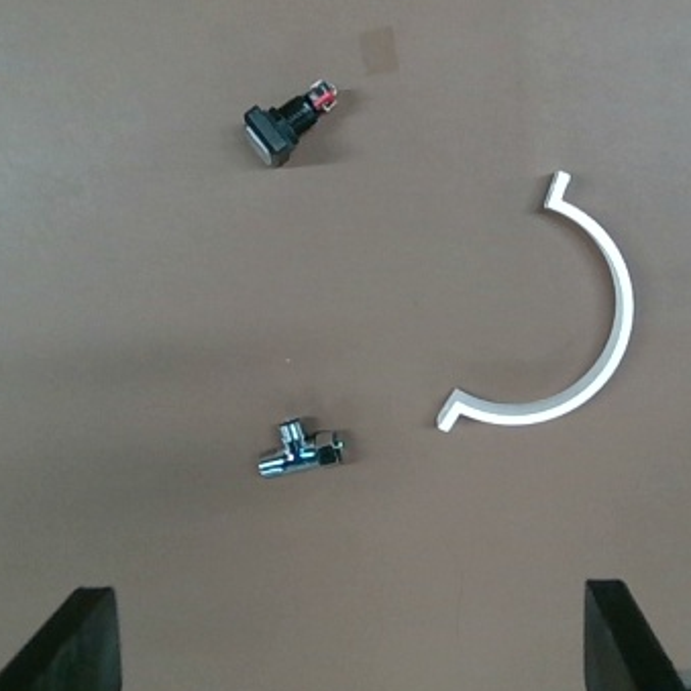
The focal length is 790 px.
### How deep is the curved white strip relative to the fingertips, in the gripper's pointing direction?
15.1 inches

### Left or right of the claw is the curved white strip?
right

